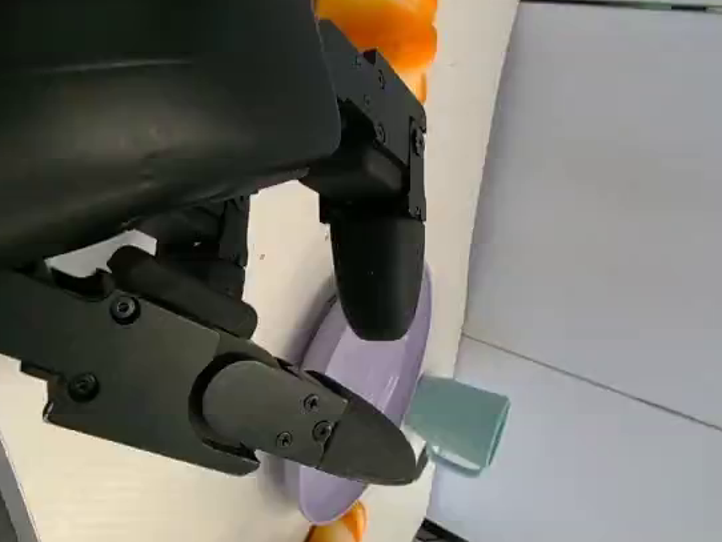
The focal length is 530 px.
Point (181,528) has a depth from the camera of 25.5 centimeters.
Of point (662,99) and point (224,484), the one farther from the camera is point (662,99).
From the viewpoint of this photo, point (532,470) is 72.4 centimeters away.
Comparing point (485,281) with point (662,191), the nearer to the camera is point (662,191).
